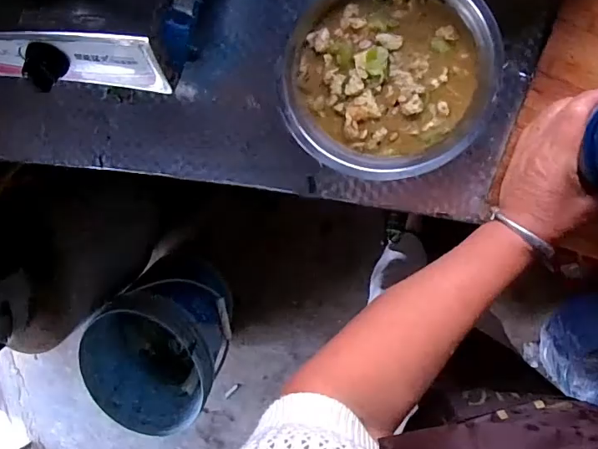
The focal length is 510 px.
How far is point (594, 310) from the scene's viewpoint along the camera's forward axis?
931 millimetres

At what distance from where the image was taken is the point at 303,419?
27.6cm

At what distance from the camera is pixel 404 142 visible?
0.432 metres

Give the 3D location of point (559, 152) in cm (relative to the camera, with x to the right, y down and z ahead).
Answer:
(19.8, -6.1, 35.9)

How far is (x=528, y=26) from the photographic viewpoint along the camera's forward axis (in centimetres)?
41.1

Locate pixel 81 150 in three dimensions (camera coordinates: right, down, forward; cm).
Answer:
(-24.9, -8.4, 52.7)

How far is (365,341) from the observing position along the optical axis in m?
0.324

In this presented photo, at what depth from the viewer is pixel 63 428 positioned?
1571mm

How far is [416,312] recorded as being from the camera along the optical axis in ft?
1.106

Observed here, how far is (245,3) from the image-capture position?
1.524 ft

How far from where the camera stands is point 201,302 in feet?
3.673

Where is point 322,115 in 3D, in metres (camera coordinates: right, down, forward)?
(0.017, -0.093, 0.439)
